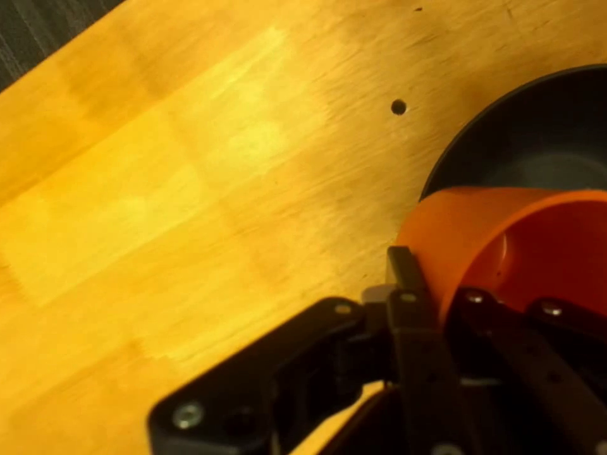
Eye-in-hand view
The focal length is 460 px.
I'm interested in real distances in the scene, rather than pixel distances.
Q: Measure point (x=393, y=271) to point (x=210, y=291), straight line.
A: 214 millimetres
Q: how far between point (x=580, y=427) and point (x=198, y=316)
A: 300 millimetres
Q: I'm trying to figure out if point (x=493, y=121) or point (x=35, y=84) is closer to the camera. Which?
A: point (x=493, y=121)
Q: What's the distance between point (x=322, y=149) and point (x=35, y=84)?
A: 215 millimetres
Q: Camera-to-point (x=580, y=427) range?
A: 70 millimetres
